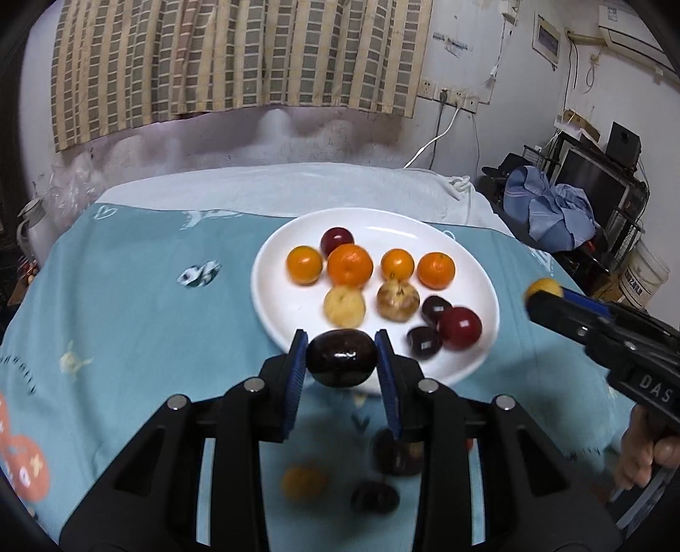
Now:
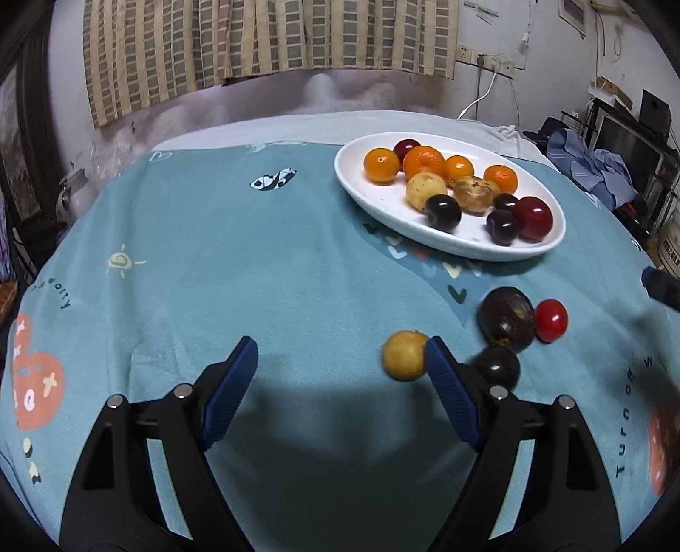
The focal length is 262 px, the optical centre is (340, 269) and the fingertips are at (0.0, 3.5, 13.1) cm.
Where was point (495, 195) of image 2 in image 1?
[423, 300]
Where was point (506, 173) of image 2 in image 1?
[442, 265]
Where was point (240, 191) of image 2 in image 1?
[169, 286]
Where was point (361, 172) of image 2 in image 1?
[284, 272]
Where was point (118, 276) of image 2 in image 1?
[71, 377]
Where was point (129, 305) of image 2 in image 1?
[84, 410]
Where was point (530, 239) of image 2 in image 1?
[454, 349]
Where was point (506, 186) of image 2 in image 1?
[440, 280]
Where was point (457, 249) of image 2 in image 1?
[361, 389]
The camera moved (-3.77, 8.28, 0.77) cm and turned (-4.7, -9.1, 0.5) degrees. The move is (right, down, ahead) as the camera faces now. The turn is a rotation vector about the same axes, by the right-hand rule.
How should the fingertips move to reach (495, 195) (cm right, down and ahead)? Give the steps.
Match in image 1: (423, 300)
Lens distortion: too large to triangulate
Estimated depth ≈ 22.8 cm
Right of the camera ≈ 16.1 cm
Down from the camera ≈ -7.6 cm
From the fingertips = (right, down, depth) - fingertips = (16.1, -7.6, 22.8) - (0.0, 3.5, 13.1) = (16.1, -11.1, 9.7) cm
Between the fingers? no
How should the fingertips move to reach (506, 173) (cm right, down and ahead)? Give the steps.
Match in image 1: (442, 265)
Lens distortion: too large to triangulate
Estimated depth ≈ 24.1 cm
Right of the camera ≈ 19.1 cm
Down from the camera ≈ -11.0 cm
From the fingertips = (right, down, depth) - fingertips = (19.1, -11.0, 24.1) - (0.0, 3.5, 13.1) = (19.1, -14.5, 11.0) cm
Between the fingers? no
